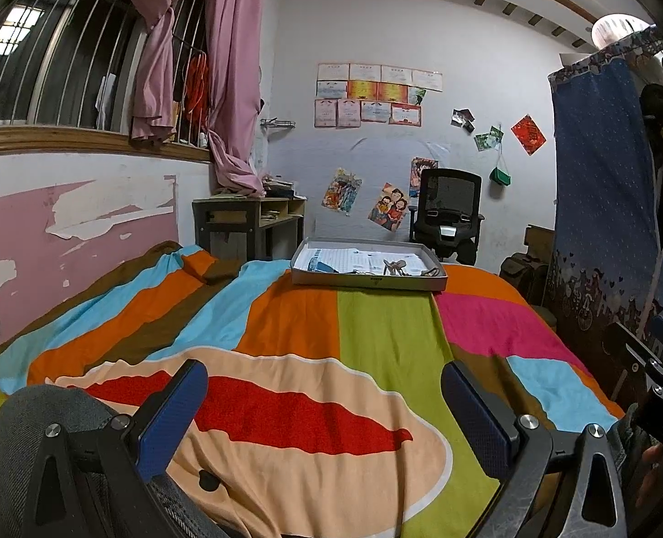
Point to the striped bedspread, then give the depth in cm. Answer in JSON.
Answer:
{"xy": [375, 329], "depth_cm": 50.8}

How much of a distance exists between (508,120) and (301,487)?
121.08 inches

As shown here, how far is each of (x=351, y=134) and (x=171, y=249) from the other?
1868 mm

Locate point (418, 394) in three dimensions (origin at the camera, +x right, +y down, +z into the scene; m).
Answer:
(0.133, 0.188, 0.382)

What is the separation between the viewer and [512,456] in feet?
0.178

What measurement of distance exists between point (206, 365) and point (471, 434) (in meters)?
0.420

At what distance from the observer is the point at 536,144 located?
2.079 metres

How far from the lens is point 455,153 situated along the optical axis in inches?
88.46

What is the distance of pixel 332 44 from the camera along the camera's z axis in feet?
6.905

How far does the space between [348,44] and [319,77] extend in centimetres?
47.6

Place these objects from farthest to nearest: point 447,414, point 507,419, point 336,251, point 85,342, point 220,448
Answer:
point 336,251
point 85,342
point 447,414
point 220,448
point 507,419

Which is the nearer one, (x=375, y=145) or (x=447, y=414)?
(x=447, y=414)

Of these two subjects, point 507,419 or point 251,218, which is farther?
point 251,218

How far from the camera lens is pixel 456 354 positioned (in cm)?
45.4

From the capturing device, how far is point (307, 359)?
0.431 metres

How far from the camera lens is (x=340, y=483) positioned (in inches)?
8.92

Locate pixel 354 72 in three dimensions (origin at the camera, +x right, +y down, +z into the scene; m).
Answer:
(0.221, -1.845, 2.164)

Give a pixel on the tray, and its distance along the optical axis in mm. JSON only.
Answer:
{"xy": [368, 279], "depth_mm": 591}

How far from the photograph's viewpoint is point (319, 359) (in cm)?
42.7
